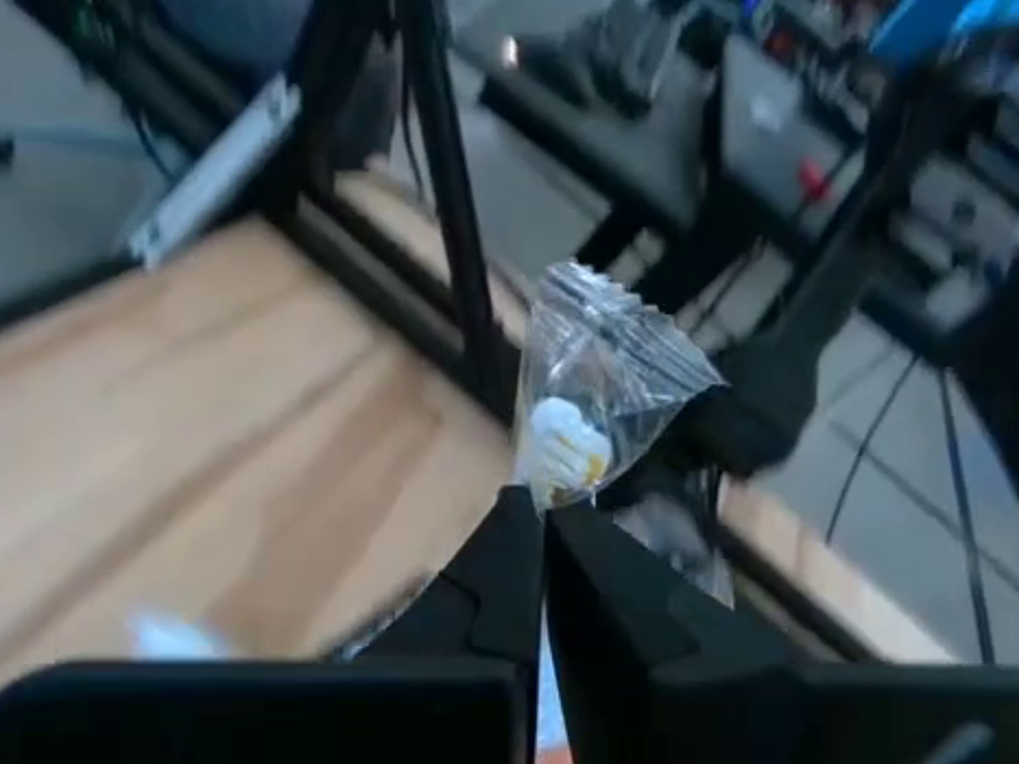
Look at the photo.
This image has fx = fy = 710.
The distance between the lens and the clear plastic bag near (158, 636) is thirty-four centimetres.
